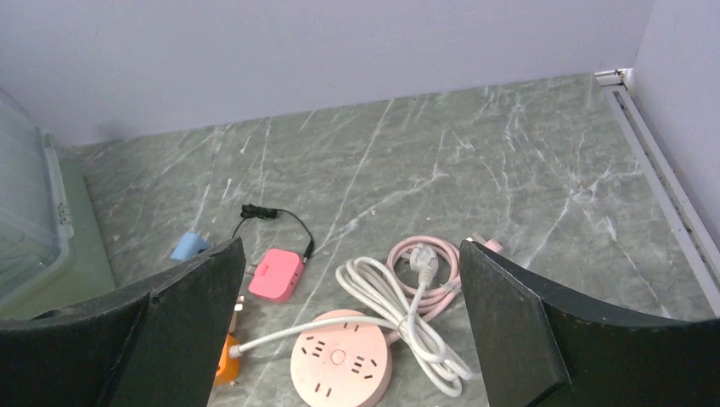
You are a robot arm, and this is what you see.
The camera's distance to the spot at pixel (691, 39) comes out to 43.3 centimeters.
The depth of the spot at pixel (343, 317) is 38.0 centimeters.
The range from the camera to the spot at pixel (439, 188) is 51.0 centimeters.
Looking through the camera, the spot at pixel (280, 117) is about 71.3 centimeters away.
The distance from the camera to the spot at pixel (241, 188) is 60.9 centimeters.
